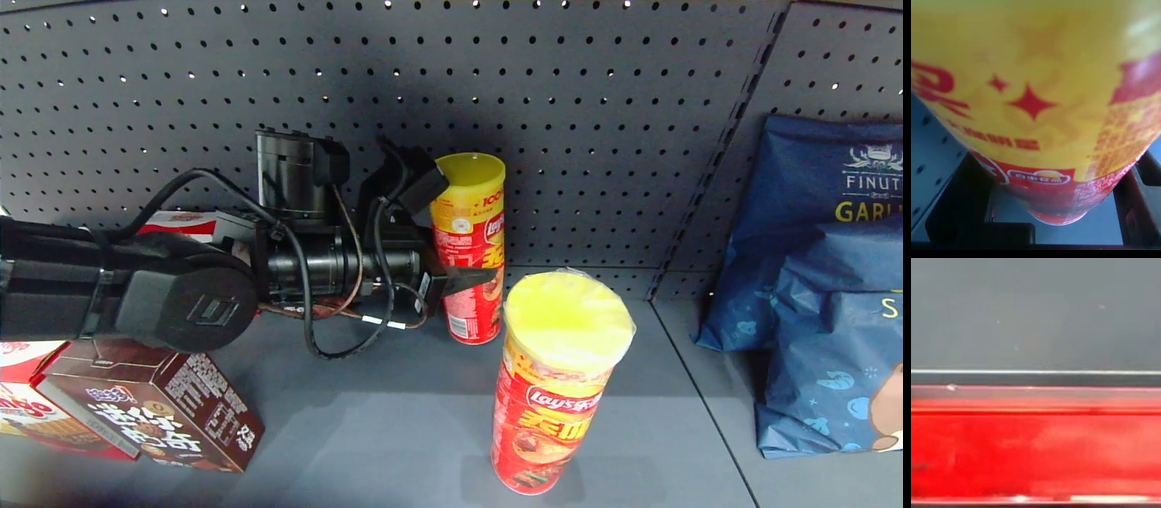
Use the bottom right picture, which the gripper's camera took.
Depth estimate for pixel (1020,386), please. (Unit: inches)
6.9 inches
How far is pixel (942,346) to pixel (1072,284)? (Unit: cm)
5.9 centimeters
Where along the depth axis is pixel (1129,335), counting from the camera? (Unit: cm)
19.4 centimeters
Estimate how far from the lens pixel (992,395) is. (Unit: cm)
17.2 centimeters
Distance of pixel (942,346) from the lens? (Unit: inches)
7.0 inches
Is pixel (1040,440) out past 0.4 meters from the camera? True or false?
false
